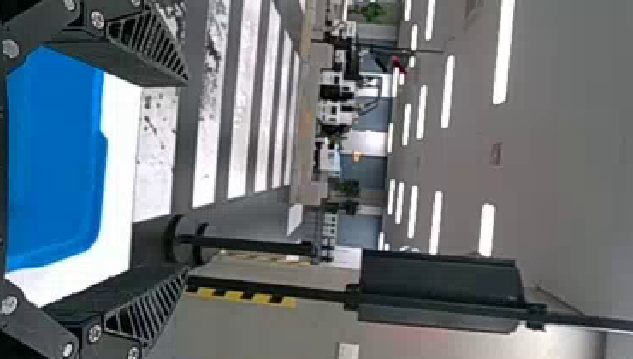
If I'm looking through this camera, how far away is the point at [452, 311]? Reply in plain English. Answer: The camera sees the point at [452, 311] at a depth of 1.58 m.
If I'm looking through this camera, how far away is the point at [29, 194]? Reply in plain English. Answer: The camera sees the point at [29, 194] at a depth of 0.36 m.
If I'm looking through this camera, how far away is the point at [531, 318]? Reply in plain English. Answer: The camera sees the point at [531, 318] at a depth of 1.53 m.
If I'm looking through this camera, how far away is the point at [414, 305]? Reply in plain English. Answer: The camera sees the point at [414, 305] at a depth of 1.60 m.
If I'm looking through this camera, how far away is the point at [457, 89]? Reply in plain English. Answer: The camera sees the point at [457, 89] at a depth of 6.11 m.
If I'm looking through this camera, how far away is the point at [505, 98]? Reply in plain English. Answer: The camera sees the point at [505, 98] at a depth of 4.12 m.
